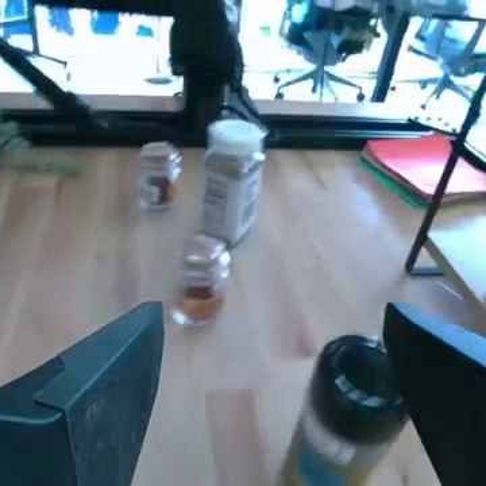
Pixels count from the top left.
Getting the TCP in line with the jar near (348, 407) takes 3.4 centimetres right and 6.4 centimetres down.
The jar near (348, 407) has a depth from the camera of 17.2 centimetres.
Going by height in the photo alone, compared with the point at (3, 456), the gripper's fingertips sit higher.
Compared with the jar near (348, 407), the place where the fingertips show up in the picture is higher.
